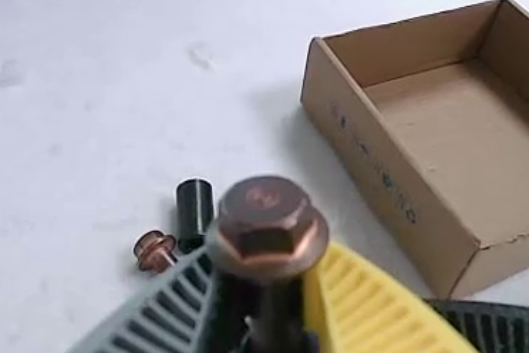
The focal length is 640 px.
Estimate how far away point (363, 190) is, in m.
0.401
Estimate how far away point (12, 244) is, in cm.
34.3
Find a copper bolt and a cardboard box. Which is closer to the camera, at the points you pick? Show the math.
Copper bolt: pixel (152, 249), depth: about 33.4 cm
Cardboard box: pixel (497, 153), depth: about 44.3 cm
Compare the depths: 33.4 < 44.3
Closer: copper bolt
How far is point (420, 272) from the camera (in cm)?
36.5
